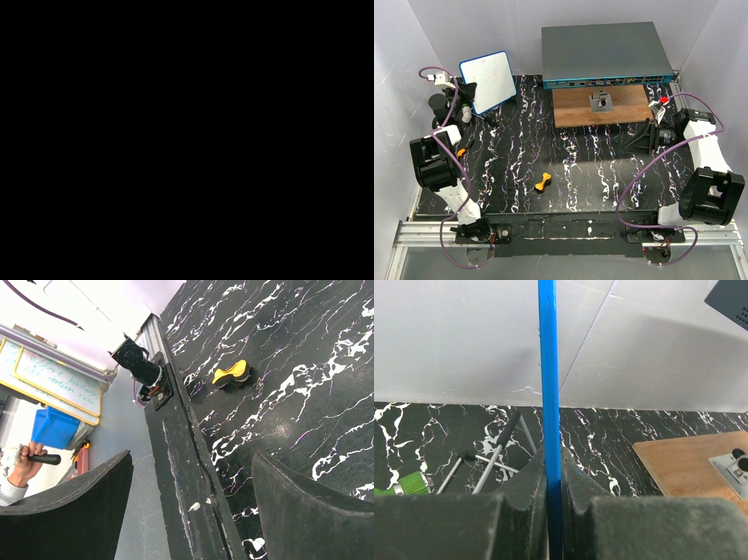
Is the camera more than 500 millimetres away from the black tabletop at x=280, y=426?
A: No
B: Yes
A: No

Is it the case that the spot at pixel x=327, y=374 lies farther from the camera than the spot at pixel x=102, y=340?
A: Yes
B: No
B: No

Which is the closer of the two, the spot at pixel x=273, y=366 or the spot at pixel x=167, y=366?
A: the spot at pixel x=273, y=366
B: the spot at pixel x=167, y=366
A: the spot at pixel x=273, y=366

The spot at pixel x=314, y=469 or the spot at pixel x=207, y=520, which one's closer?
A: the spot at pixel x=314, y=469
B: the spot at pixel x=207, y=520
A: the spot at pixel x=314, y=469

